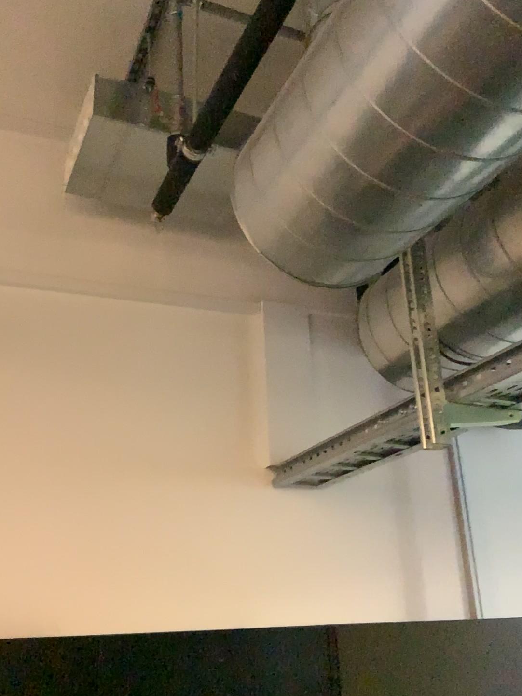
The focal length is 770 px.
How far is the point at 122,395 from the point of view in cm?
260

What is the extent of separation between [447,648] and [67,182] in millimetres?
1790

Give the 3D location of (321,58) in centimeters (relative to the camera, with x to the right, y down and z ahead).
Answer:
(10, -47, 125)

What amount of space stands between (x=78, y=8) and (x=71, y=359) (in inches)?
42.7

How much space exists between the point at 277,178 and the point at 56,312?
1.40 metres

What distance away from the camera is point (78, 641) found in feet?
5.71

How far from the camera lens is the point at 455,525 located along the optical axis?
9.35 feet

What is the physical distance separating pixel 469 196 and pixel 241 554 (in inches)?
56.7

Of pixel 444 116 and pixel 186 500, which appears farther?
pixel 186 500

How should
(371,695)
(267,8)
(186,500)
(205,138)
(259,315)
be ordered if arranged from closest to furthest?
(267,8) → (205,138) → (371,695) → (186,500) → (259,315)

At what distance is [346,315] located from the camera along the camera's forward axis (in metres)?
3.04

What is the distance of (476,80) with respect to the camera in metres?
1.04

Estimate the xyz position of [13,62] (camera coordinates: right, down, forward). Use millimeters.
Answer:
(-774, -893, 2396)

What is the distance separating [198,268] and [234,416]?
57cm

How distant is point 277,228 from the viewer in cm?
147

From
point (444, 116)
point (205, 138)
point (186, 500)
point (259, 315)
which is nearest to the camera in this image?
point (444, 116)

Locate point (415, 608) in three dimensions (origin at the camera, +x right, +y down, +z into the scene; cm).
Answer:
(54, 91, 273)

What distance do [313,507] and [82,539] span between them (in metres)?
0.80

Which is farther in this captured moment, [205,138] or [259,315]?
[259,315]

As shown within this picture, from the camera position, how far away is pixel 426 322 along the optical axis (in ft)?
6.71

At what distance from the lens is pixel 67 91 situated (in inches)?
99.9

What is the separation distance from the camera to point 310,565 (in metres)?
2.65
